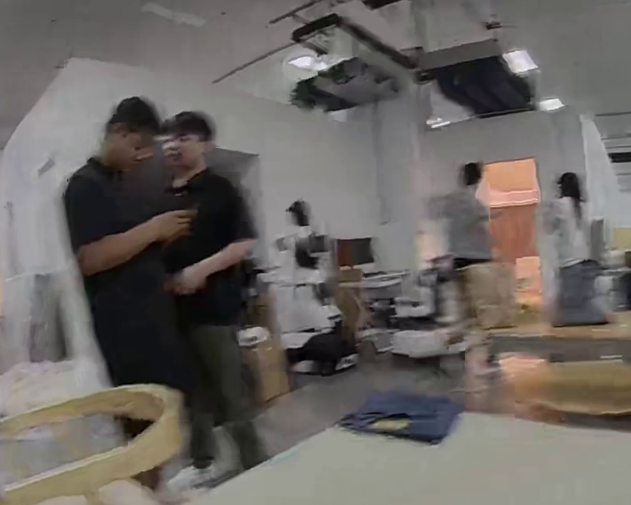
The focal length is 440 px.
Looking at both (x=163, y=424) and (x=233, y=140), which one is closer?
(x=163, y=424)

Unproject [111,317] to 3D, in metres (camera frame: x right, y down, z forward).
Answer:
(-0.685, 0.193, 1.392)

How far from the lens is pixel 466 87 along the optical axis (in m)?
5.28

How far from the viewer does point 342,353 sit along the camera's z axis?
375.6 centimetres

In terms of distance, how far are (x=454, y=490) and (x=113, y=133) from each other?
1.51 metres

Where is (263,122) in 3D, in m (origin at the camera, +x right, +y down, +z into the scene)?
(-0.667, -1.605, 5.375)

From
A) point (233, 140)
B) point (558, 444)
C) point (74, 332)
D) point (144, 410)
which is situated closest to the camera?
point (558, 444)

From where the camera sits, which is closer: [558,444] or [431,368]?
[558,444]

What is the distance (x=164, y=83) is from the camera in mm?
4369

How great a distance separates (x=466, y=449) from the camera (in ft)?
2.83

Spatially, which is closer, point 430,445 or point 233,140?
point 430,445

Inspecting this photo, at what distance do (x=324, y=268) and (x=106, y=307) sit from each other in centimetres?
281.0

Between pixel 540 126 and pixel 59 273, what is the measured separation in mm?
6220

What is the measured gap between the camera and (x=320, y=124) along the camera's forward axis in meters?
6.11

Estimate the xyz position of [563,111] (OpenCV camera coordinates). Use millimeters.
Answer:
(3445, -2168, 5562)

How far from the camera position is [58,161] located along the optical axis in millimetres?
3574

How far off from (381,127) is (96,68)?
4.10m

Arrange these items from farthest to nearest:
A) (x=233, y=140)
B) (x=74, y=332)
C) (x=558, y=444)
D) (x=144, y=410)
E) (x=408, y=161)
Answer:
(x=408, y=161), (x=233, y=140), (x=74, y=332), (x=144, y=410), (x=558, y=444)

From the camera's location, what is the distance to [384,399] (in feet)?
3.72

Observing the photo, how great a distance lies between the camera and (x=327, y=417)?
8.921 feet

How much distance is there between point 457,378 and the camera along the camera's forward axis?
3338 mm

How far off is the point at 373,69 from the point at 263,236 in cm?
269.9

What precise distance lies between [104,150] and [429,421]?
1378 mm
